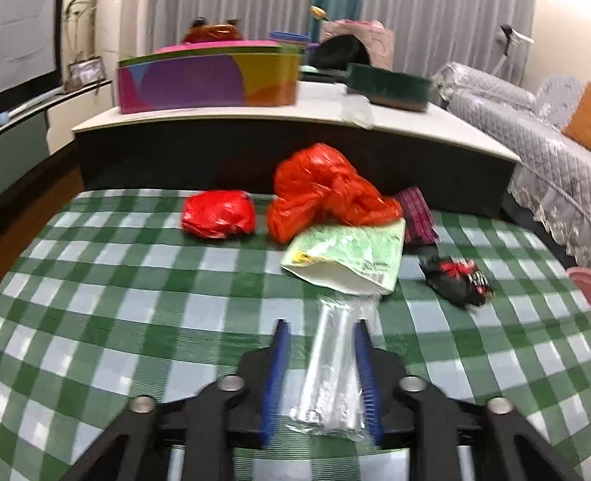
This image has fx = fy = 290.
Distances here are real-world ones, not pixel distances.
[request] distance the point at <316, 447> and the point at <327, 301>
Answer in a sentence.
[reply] I get 112 millimetres.
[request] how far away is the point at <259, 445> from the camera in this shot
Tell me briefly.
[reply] Close to 62 millimetres.
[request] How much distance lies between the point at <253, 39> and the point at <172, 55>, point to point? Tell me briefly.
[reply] Somewhere around 1844 millimetres.
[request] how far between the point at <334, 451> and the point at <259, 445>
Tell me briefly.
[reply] Somewhere around 98 millimetres.
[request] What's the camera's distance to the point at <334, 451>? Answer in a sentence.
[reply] It's roughly 131 millimetres from the lens.
